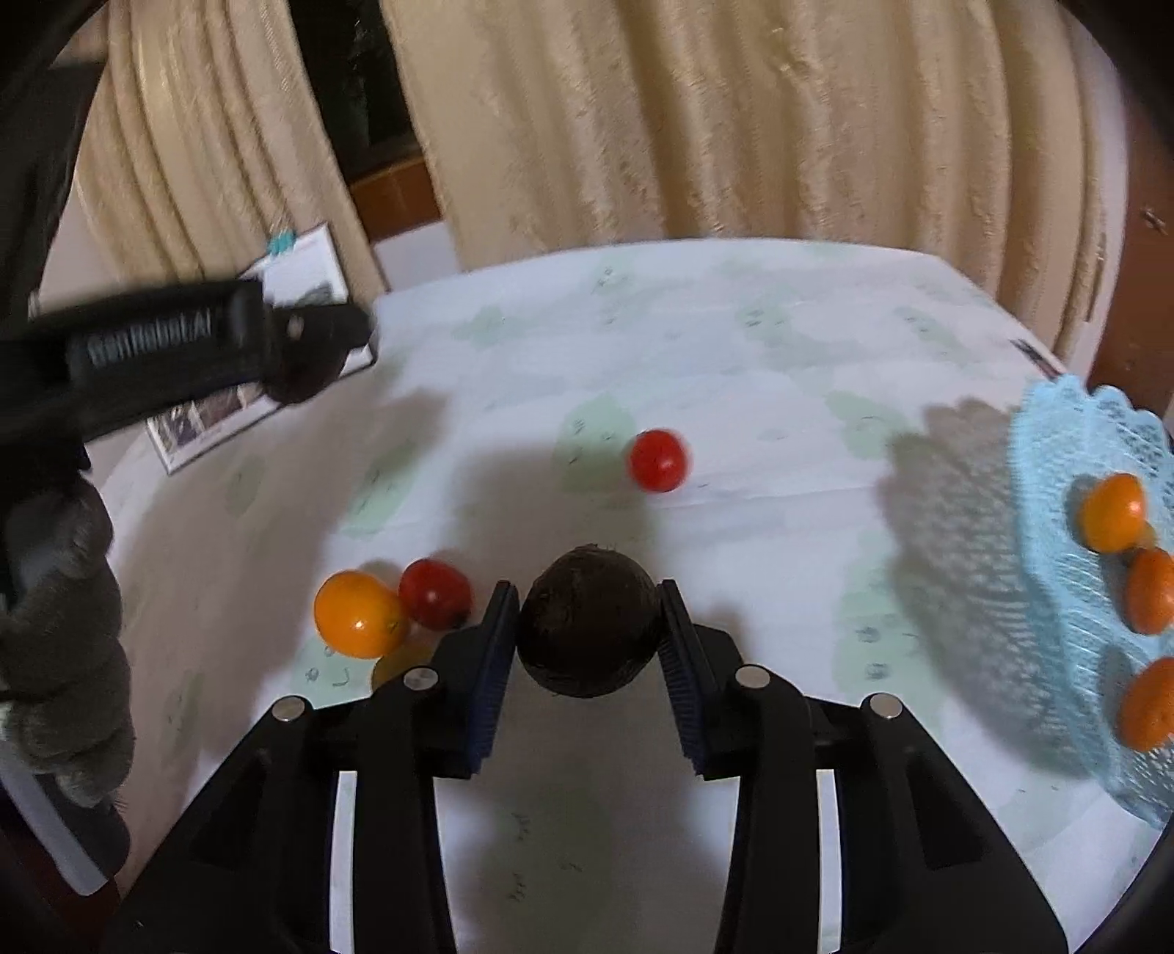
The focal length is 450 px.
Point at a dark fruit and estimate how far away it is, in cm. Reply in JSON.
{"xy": [588, 627], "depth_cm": 10.2}
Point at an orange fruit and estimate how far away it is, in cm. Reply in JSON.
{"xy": [360, 617], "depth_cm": 14.8}
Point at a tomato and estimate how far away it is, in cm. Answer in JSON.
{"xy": [434, 591], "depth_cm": 15.5}
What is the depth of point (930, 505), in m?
0.156
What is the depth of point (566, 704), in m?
0.139
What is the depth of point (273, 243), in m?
0.292
